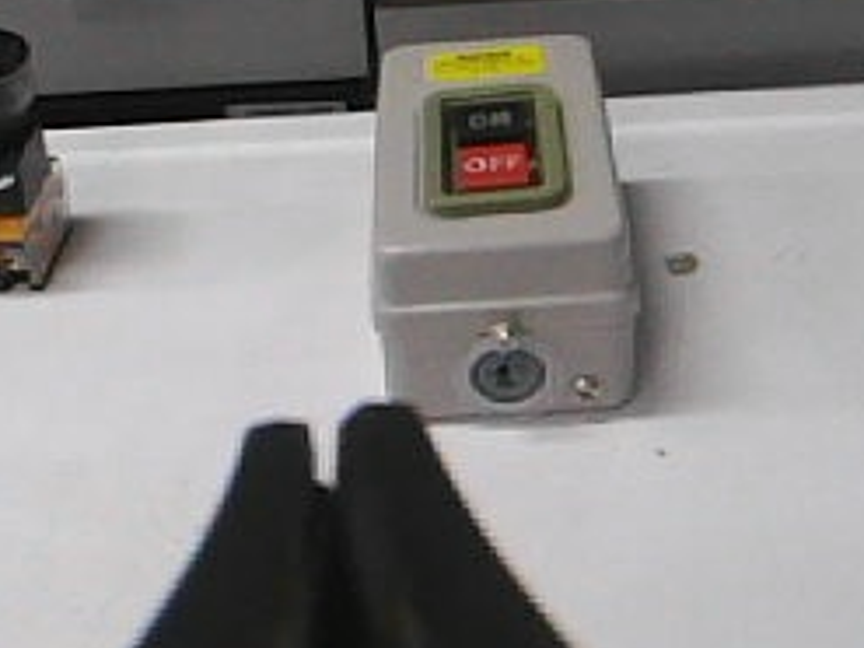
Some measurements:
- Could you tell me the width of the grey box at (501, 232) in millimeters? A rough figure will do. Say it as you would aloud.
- fifty-seven millimetres
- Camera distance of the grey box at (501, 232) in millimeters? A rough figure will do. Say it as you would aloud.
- three hundred seventy-four millimetres
